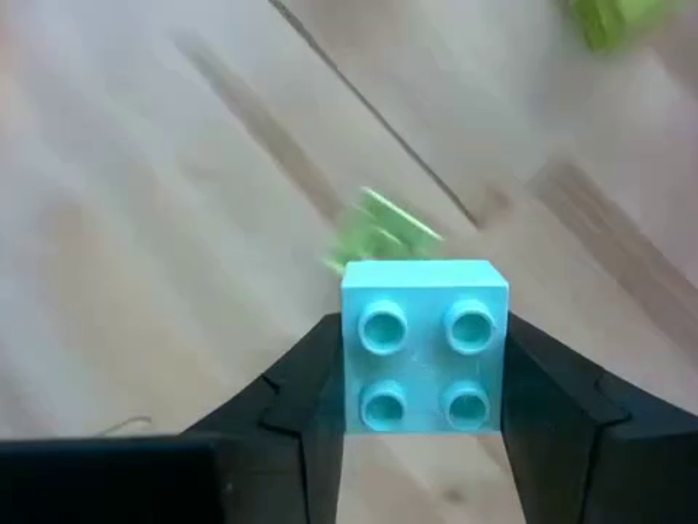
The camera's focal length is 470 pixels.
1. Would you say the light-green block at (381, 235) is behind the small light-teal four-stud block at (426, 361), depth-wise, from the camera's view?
yes
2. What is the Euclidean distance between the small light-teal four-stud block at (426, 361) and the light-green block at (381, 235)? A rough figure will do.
93mm
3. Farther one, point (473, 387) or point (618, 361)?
point (618, 361)
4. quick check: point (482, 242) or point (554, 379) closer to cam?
point (554, 379)
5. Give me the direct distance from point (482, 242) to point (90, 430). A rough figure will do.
211mm
